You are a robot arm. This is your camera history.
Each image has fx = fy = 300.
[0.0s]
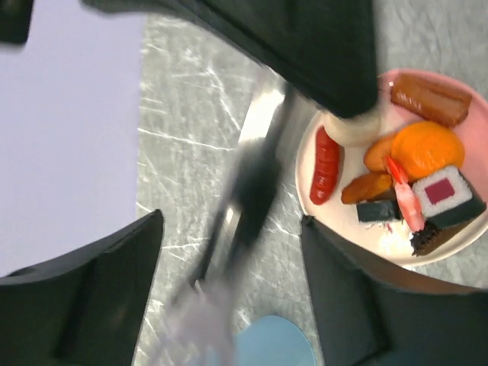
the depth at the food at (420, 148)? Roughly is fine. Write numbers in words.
twenty-seven centimetres
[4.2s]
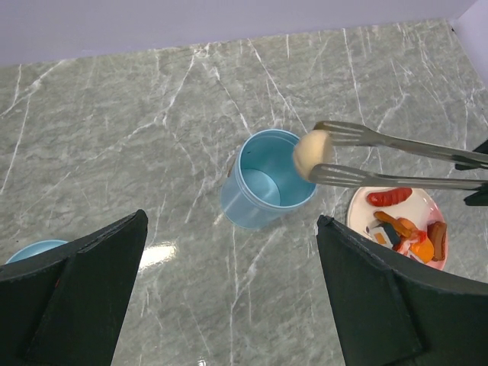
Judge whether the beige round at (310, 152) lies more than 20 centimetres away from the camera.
yes
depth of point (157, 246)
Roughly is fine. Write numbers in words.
forty-six centimetres
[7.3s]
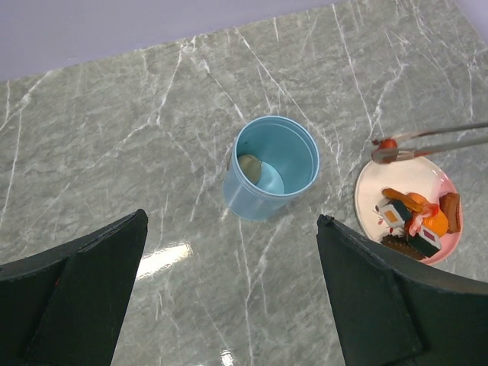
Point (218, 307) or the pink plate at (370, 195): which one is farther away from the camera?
the pink plate at (370, 195)
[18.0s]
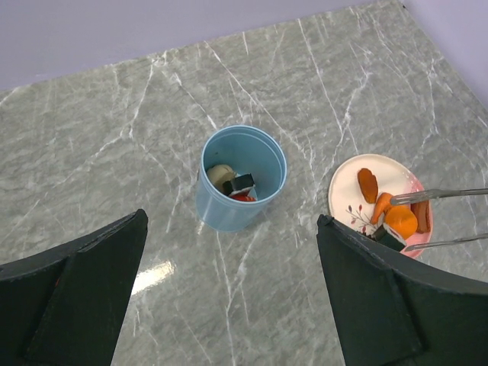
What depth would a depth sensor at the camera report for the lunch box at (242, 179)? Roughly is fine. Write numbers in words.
forty centimetres
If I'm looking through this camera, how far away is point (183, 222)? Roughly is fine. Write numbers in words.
forty-eight centimetres
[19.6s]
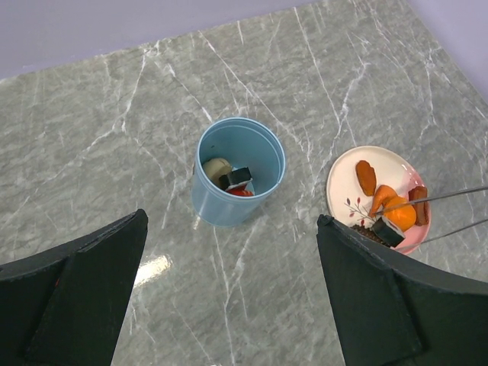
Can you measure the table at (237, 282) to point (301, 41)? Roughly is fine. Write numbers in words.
fifty-two centimetres
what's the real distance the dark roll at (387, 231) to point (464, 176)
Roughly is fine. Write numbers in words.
twenty-nine centimetres
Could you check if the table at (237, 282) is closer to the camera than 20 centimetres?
no
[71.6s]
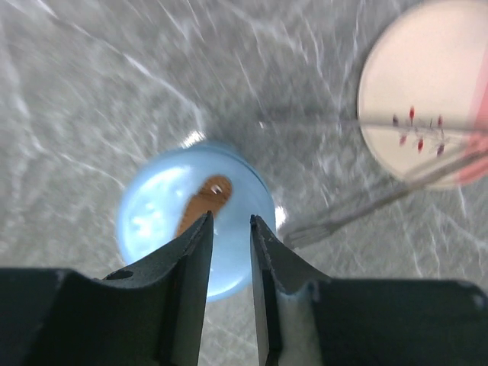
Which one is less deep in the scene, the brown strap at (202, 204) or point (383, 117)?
the brown strap at (202, 204)
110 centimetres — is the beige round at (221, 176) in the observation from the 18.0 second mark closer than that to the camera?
yes
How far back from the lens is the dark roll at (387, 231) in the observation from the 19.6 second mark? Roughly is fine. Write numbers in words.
forty-seven centimetres
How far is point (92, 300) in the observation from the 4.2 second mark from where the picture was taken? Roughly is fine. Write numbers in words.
ten centimetres
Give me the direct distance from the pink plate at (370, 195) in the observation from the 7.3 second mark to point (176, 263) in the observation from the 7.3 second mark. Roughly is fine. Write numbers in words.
thirty-five centimetres
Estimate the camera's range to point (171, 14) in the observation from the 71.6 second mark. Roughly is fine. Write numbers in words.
thirty-two centimetres
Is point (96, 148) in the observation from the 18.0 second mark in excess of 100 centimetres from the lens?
no
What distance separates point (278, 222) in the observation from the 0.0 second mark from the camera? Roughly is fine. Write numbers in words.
forty-one centimetres
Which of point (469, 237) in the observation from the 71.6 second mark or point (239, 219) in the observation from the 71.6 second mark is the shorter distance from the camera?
point (239, 219) in the observation from the 71.6 second mark
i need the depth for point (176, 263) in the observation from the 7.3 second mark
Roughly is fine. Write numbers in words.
forty-five centimetres
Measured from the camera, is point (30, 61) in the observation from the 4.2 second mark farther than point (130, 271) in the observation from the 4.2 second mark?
yes
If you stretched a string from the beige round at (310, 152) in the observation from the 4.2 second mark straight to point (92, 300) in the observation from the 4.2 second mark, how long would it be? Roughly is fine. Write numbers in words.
twenty-five centimetres
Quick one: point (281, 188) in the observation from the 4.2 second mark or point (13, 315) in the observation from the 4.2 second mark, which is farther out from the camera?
point (281, 188) in the observation from the 4.2 second mark
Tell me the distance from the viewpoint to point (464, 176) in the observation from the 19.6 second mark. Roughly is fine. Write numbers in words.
sixty-one centimetres
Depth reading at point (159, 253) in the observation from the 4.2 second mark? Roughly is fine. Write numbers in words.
forty-six centimetres
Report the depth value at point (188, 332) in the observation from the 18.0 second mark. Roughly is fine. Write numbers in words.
forty-two centimetres
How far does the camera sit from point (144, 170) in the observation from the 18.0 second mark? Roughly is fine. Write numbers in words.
forty-nine centimetres
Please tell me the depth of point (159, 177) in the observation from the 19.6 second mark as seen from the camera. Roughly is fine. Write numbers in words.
forty-eight centimetres
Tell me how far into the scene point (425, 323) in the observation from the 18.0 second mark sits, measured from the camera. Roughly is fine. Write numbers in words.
six centimetres
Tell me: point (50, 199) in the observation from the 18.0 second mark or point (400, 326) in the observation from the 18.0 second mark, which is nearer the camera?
point (400, 326) in the observation from the 18.0 second mark
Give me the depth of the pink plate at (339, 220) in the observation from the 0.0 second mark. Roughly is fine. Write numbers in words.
thirty-five centimetres
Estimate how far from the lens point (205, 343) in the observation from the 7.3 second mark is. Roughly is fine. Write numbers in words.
forty-three centimetres
